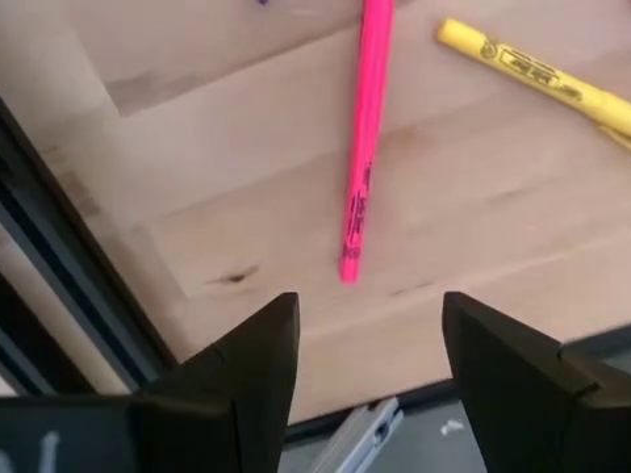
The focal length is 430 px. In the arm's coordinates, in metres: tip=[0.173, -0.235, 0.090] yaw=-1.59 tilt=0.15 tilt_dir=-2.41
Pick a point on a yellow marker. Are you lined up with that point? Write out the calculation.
Yellow marker: pixel (569, 91)
Where the gripper would land: (337, 187)
Error right in the picture ≈ 0.096 m
Error up in the picture ≈ 0.044 m
Picture right, in the arm's axes = (cos(yaw), sin(yaw)) = (cos(-1.59), sin(-1.59)) = (-0.019, -1.000)
Picture up, in the arm's axes = (-sin(yaw), cos(yaw)) = (1.000, -0.019)
Move = error right × picture right + error up × picture up = 0.096 × (-0.019, -1.000) + 0.044 × (1.000, -0.019) = (0.042, -0.097) m
Goal = tip + move = (0.173, -0.235) + (0.042, -0.097) = (0.215, -0.332) m
Distance to move = √(0.042² + (-0.097)²) = 0.106 m
Lined up (within 0.02 m)? 0.106 ≥ 0.02, so no
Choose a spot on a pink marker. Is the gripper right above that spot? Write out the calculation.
Pink marker: pixel (360, 132)
Where the gripper would land: (337, 187)
Error right in the picture ≈ 0.010 m
Error up in the picture ≈ 0.027 m
Picture right, in the arm's axes = (cos(yaw), sin(yaw)) = (cos(-1.59), sin(-1.59)) = (-0.019, -1.000)
Picture up, in the arm's axes = (-sin(yaw), cos(yaw)) = (1.000, -0.019)
Move = error right × picture right + error up × picture up = 0.010 × (-0.019, -1.000) + 0.027 × (1.000, -0.019) = (0.027, -0.011) m
Goal = tip + move = (0.173, -0.235) + (0.027, -0.011) = (0.200, -0.246) m
Distance to move = √(0.027² + (-0.011)²) = 0.029 m
Lined up (within 0.02 m)? 0.029 ≥ 0.02, so no
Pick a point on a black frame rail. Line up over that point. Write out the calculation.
Black frame rail: pixel (30, 225)
Where the gripper would land: (337, 187)
Error right in the picture ≈ -0.136 m
Error up in the picture ≈ -0.010 m
Picture right, in the arm's axes = (cos(yaw), sin(yaw)) = (cos(-1.59), sin(-1.59)) = (-0.019, -1.000)
Picture up, in the arm's axes = (-sin(yaw), cos(yaw)) = (1.000, -0.019)
Move = error right × picture right + error up × picture up = -0.136 × (-0.019, -1.000) + (-0.010) × (1.000, -0.019) = (-0.007, 0.136) m
Goal = tip + move = (0.173, -0.235) + (-0.007, 0.136) = (0.166, -0.099) m
Distance to move = √((-0.007)² + 0.136²) = 0.136 m
Lined up before the move (within 0.02 m)? 0.136 ≥ 0.02, so no
